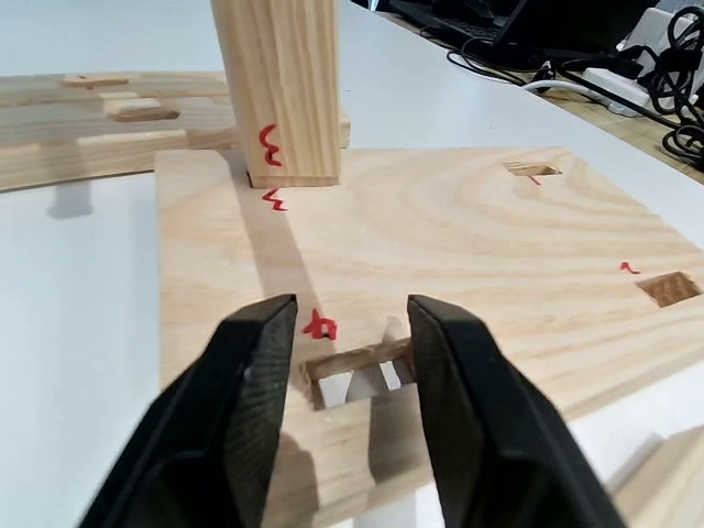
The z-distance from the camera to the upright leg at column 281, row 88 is 14 centimetres.
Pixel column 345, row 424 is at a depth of 9 centimetres.
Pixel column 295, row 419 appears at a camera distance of 9 centimetres.
